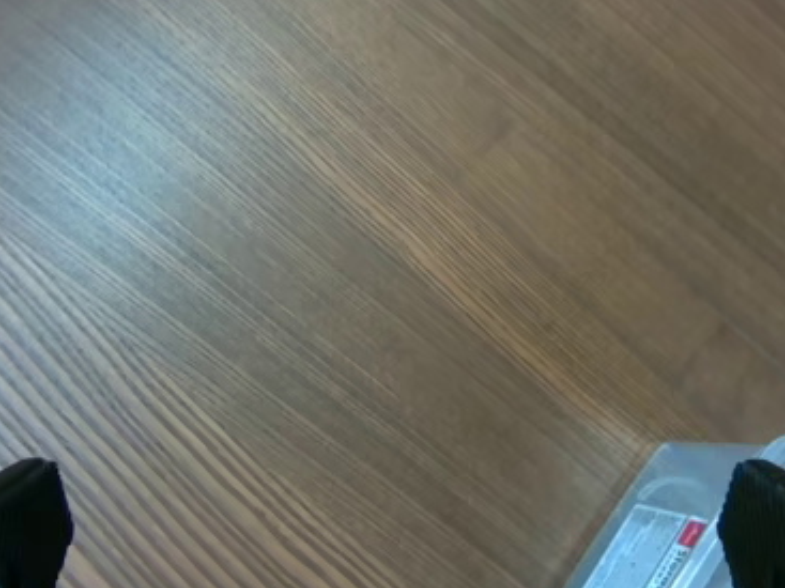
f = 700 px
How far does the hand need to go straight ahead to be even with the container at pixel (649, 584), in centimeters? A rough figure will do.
12 centimeters
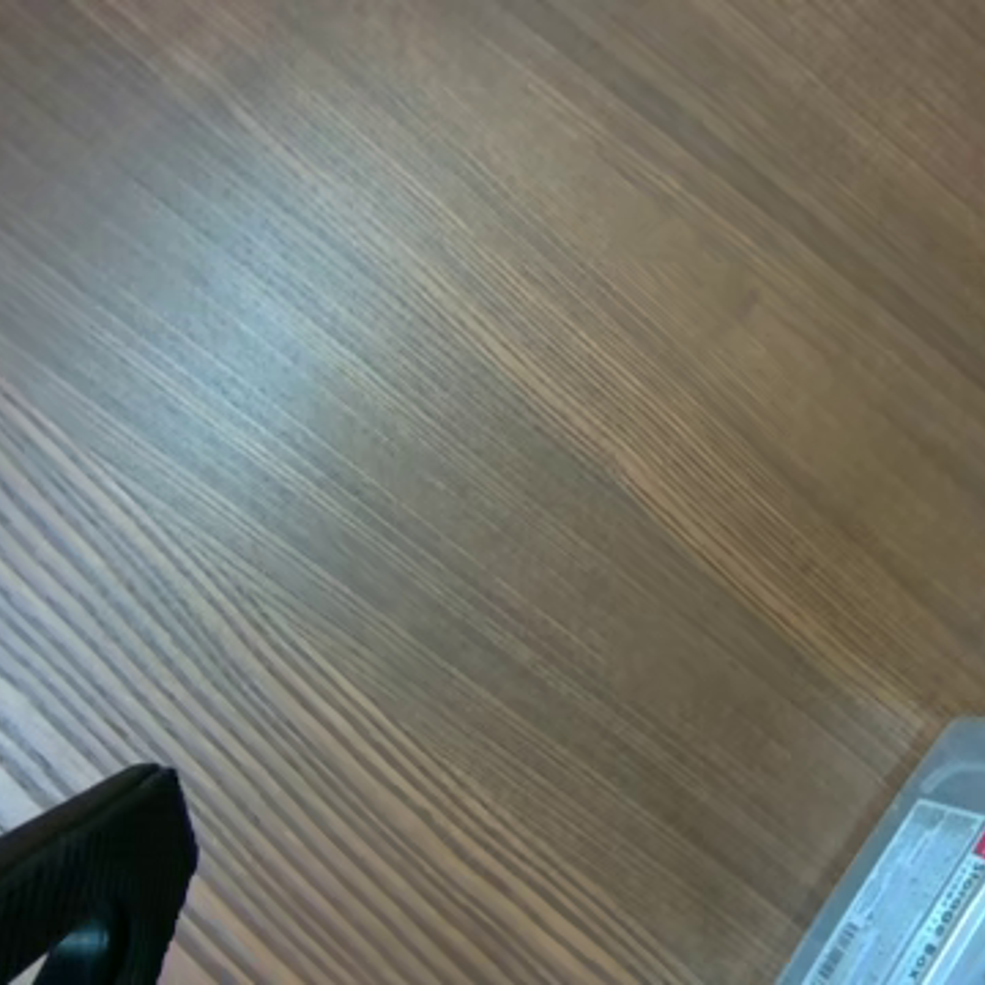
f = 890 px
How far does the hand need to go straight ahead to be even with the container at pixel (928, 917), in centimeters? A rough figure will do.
12 centimeters
